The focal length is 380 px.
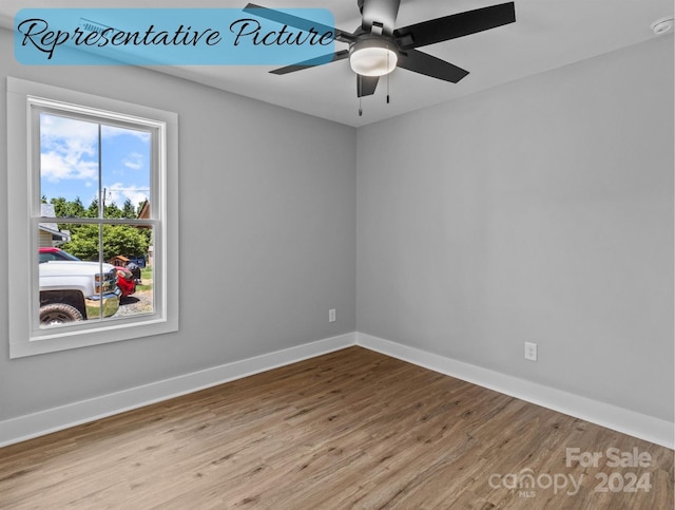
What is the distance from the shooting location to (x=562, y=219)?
277cm

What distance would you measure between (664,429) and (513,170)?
6.50 ft

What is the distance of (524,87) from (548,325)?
1844mm

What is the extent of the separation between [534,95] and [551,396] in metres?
2.28

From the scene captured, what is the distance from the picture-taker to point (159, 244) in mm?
2977

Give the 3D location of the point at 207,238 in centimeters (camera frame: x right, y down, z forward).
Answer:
(-109, -14, 318)

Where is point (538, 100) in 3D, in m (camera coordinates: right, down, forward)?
(1.52, -1.17, 2.87)

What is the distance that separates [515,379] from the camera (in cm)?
304

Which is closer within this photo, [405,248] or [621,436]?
[621,436]

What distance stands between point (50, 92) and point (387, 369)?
3350mm

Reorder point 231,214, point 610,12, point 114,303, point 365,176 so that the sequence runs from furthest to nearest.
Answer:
point 365,176
point 231,214
point 114,303
point 610,12

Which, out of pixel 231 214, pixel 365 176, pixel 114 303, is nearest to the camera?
pixel 114 303

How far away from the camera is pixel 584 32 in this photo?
2295mm

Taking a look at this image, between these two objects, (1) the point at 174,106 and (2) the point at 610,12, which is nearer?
(2) the point at 610,12

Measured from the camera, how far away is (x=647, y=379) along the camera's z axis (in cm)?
242

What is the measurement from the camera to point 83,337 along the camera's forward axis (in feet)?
8.45

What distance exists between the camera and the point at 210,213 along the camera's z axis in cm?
319

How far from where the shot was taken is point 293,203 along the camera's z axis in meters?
3.76

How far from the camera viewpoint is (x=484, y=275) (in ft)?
10.7

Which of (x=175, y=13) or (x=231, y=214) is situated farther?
(x=231, y=214)

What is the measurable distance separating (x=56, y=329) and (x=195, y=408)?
42.5 inches

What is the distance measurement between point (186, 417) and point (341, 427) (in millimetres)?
1101

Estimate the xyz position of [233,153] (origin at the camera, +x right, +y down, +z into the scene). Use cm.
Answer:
(-91, -88, 331)
